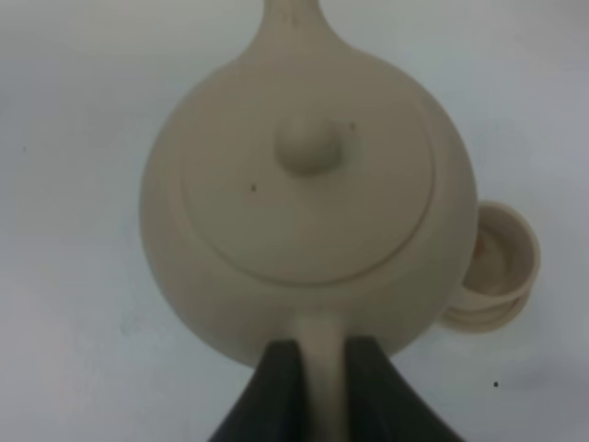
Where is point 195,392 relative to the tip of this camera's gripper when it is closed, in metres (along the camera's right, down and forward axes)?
(-0.058, 0.065, 0.191)

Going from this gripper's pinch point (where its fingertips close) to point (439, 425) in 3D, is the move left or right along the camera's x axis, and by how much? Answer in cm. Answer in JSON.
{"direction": "right", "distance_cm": 1.8}

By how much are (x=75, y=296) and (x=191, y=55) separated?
17.1 centimetres

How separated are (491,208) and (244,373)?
6.60 inches

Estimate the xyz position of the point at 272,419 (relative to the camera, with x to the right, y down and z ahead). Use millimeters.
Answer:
(-4, 30, 85)

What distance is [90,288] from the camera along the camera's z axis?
1.063 ft

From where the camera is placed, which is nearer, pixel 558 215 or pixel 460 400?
pixel 460 400

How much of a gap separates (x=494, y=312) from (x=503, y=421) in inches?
2.42

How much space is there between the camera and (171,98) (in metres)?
0.36

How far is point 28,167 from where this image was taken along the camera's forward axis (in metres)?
0.34

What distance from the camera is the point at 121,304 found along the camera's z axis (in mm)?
323

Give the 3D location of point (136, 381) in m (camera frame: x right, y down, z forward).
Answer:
(-0.088, 0.088, 0.311)

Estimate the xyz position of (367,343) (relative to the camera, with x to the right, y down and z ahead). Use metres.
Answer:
(0.014, 0.024, 0.111)

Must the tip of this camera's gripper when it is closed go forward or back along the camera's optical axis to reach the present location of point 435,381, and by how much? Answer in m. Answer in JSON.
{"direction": "forward", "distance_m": 0.204}

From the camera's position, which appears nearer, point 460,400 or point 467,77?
point 460,400

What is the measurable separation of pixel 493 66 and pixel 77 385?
334mm

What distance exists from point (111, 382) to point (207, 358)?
5.3 cm

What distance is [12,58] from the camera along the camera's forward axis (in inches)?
14.22

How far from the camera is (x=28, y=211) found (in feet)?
1.09

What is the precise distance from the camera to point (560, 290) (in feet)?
1.14

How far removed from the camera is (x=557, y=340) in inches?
13.33

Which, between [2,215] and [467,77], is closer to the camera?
[2,215]

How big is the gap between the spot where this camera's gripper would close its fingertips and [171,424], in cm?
21.4

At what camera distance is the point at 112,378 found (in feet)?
1.02

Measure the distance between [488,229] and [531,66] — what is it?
0.14 meters
